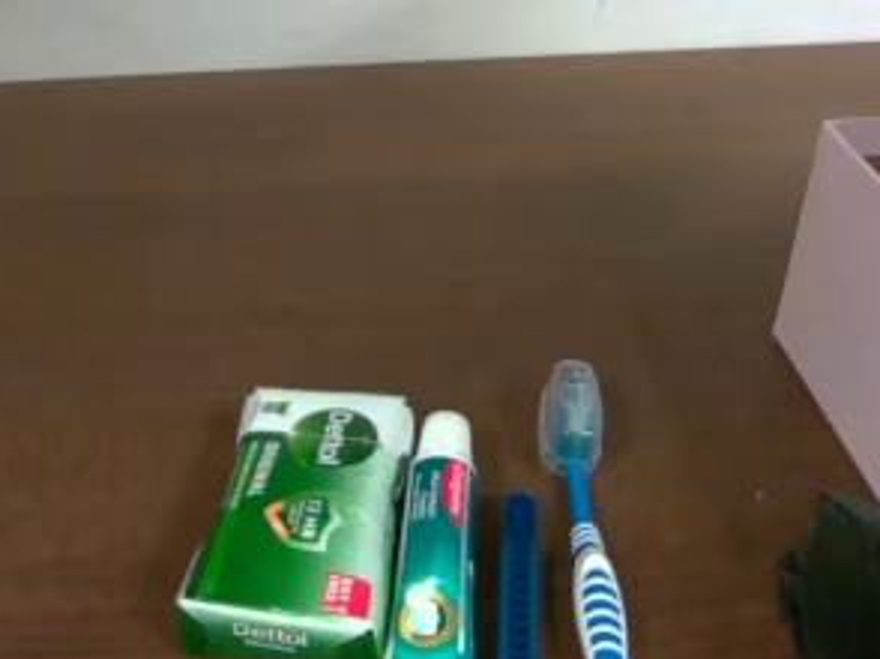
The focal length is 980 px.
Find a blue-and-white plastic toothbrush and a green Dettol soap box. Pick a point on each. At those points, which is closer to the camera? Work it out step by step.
Blue-and-white plastic toothbrush: at (573, 396), depth ≈ 32.6 cm
Green Dettol soap box: at (291, 567), depth ≈ 26.7 cm
Compare the depths: 26.7 < 32.6
Closer to the camera: green Dettol soap box
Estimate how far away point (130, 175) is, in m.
0.525
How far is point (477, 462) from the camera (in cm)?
33.6
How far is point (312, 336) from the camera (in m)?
0.399
